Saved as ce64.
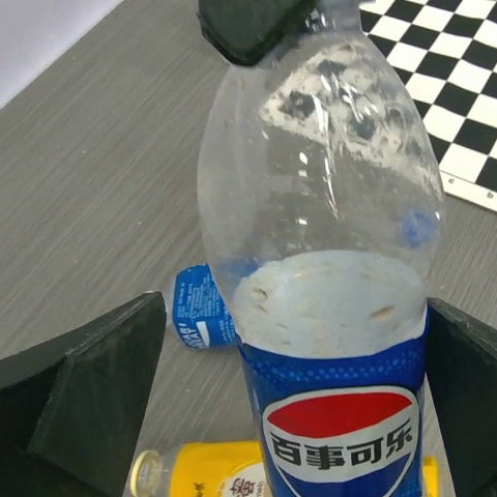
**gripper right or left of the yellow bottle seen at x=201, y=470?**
right

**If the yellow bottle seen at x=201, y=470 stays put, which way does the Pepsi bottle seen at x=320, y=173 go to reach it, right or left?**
left

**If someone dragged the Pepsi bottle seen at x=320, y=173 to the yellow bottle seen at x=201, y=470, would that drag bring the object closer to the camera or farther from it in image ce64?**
farther

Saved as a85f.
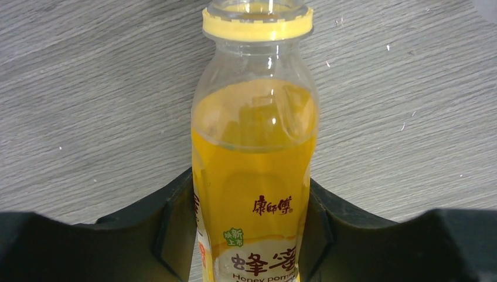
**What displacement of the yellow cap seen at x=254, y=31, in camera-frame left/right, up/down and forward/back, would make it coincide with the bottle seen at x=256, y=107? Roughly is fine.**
1 mm right / 25 mm down / 5 mm forward

